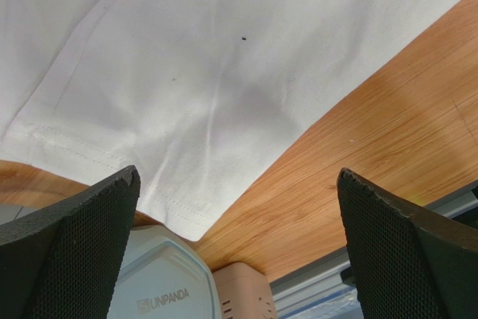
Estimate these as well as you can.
Input: If I wanted my jaws lined up with the white cloth at (83, 71), how far would I slide sideways (meters)? Round it.
Output: left: 0.07
Input: how much further does the gripper need to advance to be level with the white cloth at (83, 71)
Answer in meters. Round it. Digits only.
Output: 0.03
